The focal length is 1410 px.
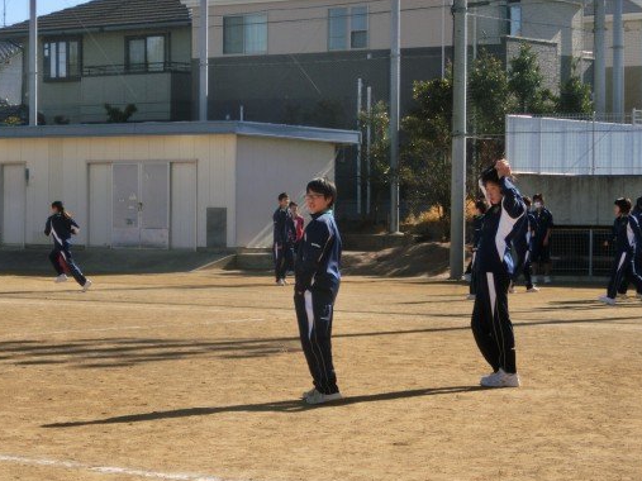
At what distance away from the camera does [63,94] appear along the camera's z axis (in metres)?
60.3

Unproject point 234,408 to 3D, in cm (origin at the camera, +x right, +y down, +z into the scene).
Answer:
(-68, 133, 1116)

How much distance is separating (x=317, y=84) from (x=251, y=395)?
40911 mm

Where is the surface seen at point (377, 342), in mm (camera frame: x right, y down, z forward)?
(677, 1211, 16753)

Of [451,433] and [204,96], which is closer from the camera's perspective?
[451,433]

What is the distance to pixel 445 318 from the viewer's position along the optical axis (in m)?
20.7

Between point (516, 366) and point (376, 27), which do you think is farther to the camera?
point (376, 27)

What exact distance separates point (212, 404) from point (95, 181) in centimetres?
3003

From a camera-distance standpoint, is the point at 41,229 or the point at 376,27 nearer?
the point at 41,229

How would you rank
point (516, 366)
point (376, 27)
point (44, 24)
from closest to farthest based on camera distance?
point (516, 366) < point (376, 27) < point (44, 24)

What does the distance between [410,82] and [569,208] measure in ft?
54.9

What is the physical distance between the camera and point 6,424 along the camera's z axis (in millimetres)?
10204

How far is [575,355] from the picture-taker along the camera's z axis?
50.8 feet

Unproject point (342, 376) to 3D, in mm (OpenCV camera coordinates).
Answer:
(203, 1284, 13295)

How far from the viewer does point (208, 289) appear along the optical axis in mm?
28771

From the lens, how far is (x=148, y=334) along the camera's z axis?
17.4 m

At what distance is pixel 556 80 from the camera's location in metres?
50.5

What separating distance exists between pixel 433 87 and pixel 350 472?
3366 centimetres

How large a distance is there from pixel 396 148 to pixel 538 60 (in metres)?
10.4

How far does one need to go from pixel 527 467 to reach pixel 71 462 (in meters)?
2.82

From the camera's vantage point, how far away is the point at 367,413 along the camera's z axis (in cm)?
1097

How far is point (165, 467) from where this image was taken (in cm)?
857

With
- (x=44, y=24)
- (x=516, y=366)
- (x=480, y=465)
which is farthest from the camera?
(x=44, y=24)
